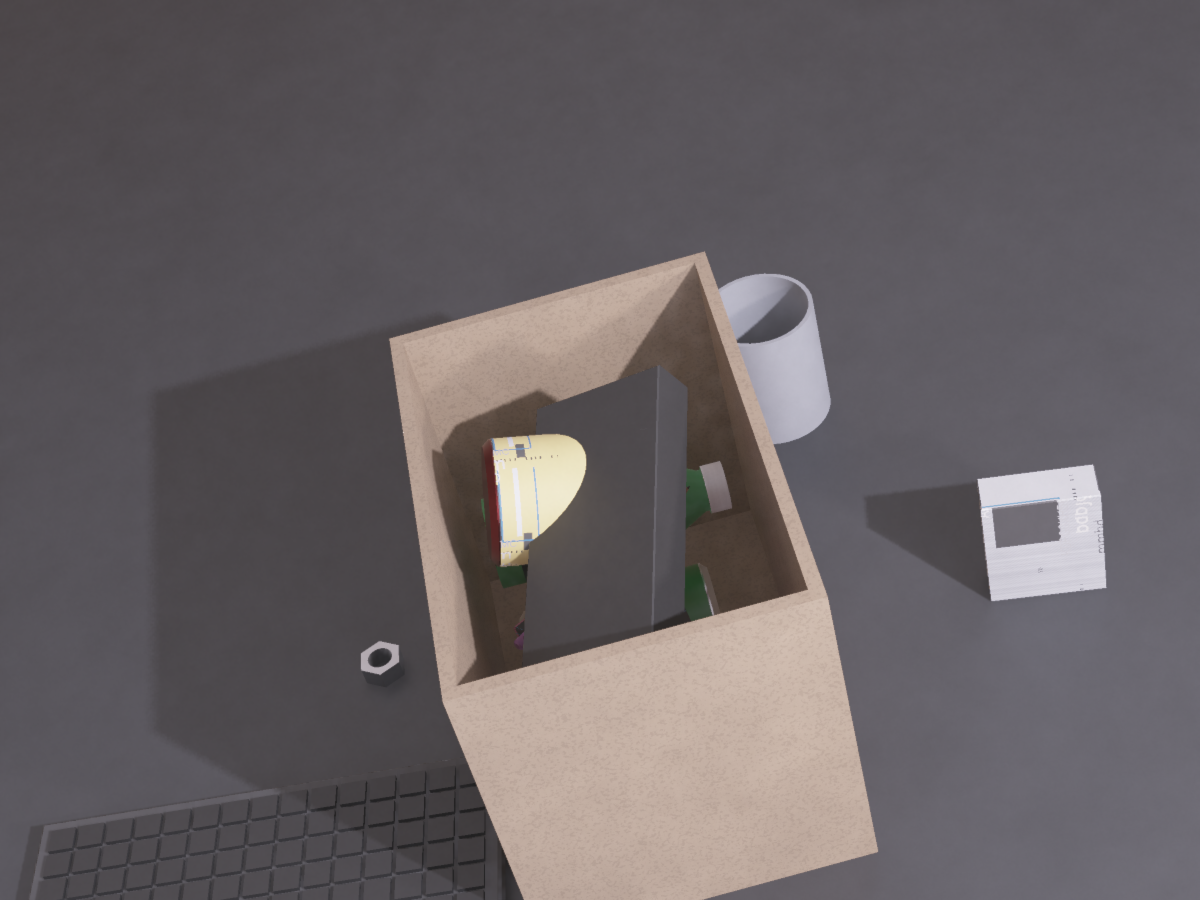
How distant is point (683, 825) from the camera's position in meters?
1.11

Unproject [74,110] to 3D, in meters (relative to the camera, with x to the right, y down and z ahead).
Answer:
(-0.510, -0.329, 1.963)

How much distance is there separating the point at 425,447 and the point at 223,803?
0.27 meters

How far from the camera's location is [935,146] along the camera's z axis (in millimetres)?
1631

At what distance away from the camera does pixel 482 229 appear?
1679 millimetres

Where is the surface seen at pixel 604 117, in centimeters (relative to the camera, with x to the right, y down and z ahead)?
(0.4, -29.0, 176.1)

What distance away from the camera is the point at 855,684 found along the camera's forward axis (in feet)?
4.10

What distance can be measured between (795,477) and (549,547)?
31.1 centimetres

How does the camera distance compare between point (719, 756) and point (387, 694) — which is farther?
point (387, 694)

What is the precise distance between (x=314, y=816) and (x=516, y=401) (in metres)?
0.29

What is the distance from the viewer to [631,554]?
1091mm

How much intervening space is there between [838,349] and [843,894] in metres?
0.47

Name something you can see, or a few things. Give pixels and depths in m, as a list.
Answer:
- mug (784, 359): 1.370 m
- box (613, 521): 1.109 m

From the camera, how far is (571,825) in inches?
43.19

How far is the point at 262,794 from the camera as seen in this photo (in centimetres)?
126.9

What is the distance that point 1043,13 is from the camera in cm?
173.5

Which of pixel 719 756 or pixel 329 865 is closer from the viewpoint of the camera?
pixel 719 756

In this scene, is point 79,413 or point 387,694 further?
point 79,413
